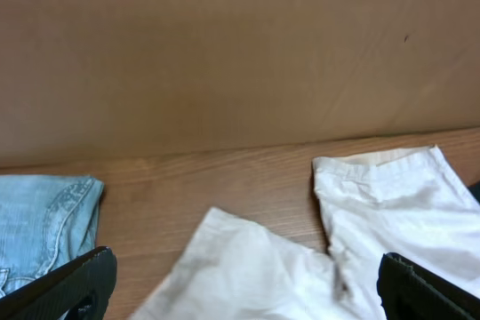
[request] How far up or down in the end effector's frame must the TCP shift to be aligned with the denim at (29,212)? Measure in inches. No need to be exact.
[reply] Down by 7 in.
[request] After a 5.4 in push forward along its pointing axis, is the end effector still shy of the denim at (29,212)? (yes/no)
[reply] Yes.
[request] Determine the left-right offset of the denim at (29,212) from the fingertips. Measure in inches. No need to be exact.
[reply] Left by 12 in.
